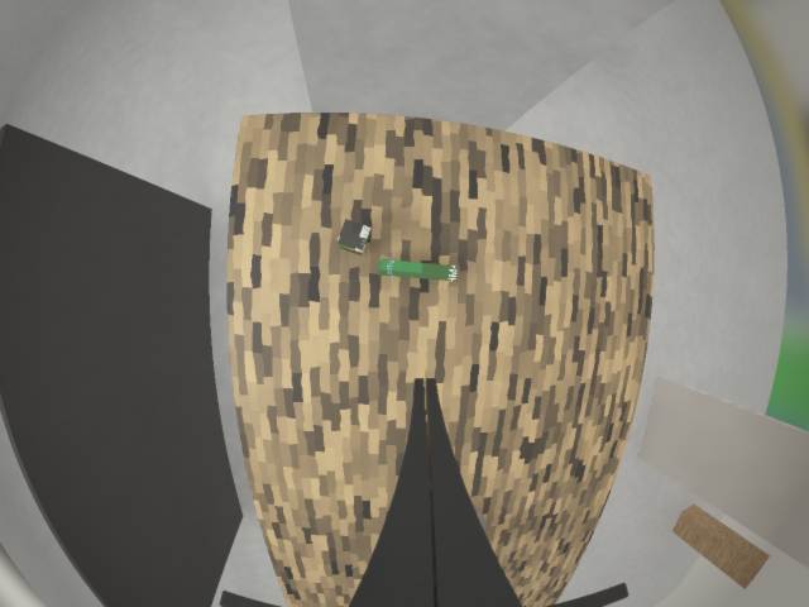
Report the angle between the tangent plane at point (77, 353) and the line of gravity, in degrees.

approx. 0°

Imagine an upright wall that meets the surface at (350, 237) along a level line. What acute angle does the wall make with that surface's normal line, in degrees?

approx. 0°

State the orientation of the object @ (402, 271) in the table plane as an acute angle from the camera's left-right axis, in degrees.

approx. 5°

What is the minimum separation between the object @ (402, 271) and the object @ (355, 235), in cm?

approx. 2 centimeters

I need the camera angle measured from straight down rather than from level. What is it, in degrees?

approx. 11°

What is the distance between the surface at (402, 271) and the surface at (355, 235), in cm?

approx. 7 centimeters

